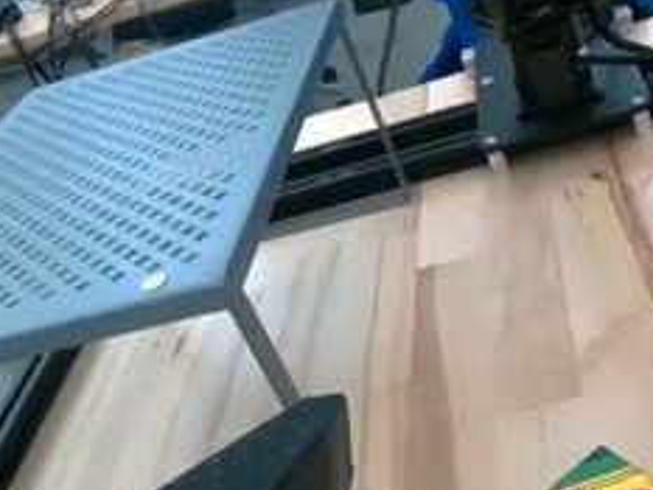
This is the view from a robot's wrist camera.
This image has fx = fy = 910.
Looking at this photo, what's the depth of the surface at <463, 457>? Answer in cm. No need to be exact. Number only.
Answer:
43
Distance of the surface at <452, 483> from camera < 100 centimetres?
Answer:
yes
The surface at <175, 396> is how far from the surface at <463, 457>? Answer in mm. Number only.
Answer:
213
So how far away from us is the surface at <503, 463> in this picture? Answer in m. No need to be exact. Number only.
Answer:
0.42
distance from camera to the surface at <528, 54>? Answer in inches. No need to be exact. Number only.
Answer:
25
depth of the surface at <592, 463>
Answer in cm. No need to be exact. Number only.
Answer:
36
